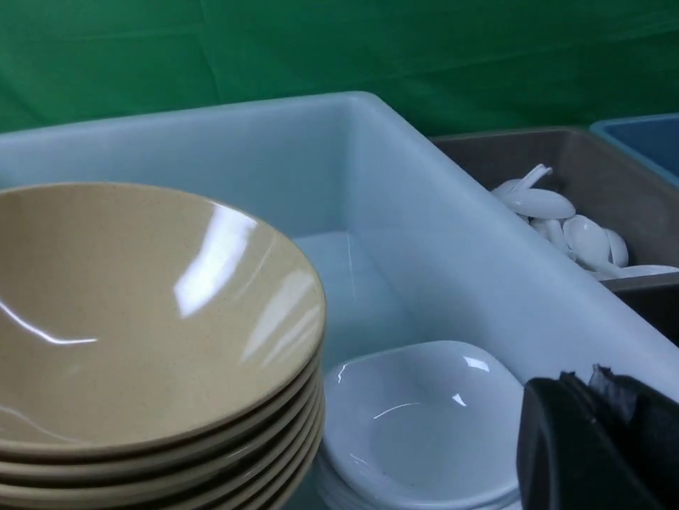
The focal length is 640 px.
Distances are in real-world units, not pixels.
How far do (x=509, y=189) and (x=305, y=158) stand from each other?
8.78 inches

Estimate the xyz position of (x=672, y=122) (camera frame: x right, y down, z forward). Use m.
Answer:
(0.377, -0.149, 0.730)

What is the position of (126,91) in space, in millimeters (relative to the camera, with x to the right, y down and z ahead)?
(-203, -156, 613)

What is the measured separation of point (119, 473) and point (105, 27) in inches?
18.27

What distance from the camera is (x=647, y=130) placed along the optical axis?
72.6cm

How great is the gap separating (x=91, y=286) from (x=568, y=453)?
1.148ft

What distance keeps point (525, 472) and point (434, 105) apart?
60.5 centimetres

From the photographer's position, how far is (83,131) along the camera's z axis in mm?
588

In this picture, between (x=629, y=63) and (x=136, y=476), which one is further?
(x=629, y=63)

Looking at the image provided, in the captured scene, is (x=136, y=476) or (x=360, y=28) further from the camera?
(x=360, y=28)

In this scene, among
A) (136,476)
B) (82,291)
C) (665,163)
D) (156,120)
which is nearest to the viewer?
(136,476)

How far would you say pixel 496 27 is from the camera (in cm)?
65.2

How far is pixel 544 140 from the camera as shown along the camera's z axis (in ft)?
2.306

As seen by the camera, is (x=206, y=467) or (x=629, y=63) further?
(x=629, y=63)

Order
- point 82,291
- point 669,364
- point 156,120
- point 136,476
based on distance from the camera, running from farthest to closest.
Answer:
1. point 156,120
2. point 82,291
3. point 669,364
4. point 136,476

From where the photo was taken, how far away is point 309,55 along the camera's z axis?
2.066 feet

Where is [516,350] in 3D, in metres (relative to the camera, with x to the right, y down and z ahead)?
(0.113, 0.061, 0.408)

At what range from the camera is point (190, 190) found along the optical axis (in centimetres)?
63.8

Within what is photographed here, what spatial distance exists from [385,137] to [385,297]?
0.146 m

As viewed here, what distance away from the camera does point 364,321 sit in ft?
1.847

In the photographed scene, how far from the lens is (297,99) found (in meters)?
0.635

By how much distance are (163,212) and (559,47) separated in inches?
18.74

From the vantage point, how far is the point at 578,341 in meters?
0.352
